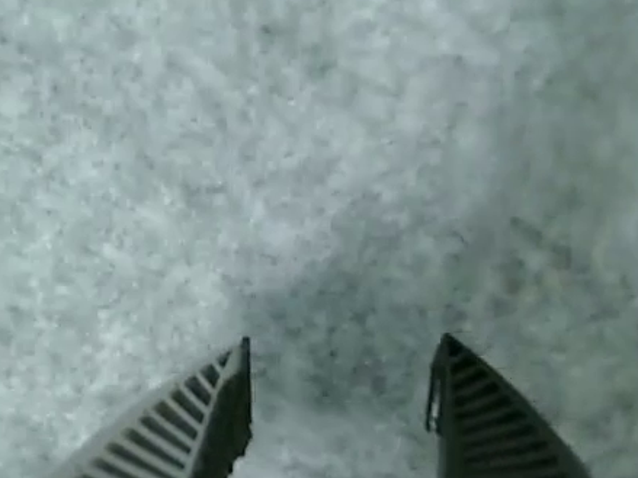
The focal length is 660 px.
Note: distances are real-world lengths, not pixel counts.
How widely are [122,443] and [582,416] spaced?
3.83 inches

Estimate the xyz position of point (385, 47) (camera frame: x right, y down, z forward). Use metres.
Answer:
(0.013, -0.037, 0.127)

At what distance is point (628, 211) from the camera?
0.453 feet

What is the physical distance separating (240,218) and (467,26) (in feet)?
0.188

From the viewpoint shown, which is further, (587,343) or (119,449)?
(587,343)

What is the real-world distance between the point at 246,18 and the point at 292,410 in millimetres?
78

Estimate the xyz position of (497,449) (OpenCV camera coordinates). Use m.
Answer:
(0.025, 0.029, 0.094)

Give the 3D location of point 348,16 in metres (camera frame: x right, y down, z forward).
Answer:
(0.005, -0.042, 0.125)

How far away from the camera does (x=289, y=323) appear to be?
0.133 metres

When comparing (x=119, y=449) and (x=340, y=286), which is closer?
(x=119, y=449)

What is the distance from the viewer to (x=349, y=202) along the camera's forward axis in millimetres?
131

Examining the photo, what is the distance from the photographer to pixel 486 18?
129mm

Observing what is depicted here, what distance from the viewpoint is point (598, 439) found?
144mm

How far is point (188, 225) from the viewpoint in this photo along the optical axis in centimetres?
12.8

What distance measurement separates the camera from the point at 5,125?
0.120m

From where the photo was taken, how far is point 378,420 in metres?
0.139

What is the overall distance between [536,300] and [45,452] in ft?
0.341

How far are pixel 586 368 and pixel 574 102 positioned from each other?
55 millimetres

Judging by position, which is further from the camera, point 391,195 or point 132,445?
point 391,195

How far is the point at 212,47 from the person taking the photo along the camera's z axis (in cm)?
12.3
